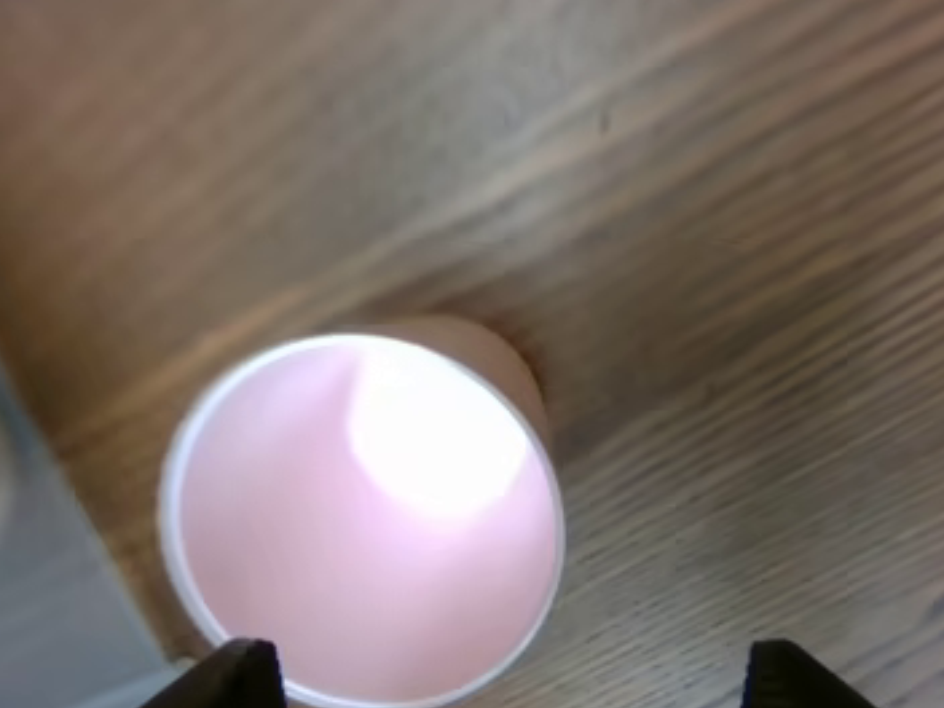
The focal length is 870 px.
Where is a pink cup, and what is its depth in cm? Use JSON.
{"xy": [358, 489], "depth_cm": 23.0}
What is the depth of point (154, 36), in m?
0.232
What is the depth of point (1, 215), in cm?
24.9
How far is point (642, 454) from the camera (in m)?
0.240
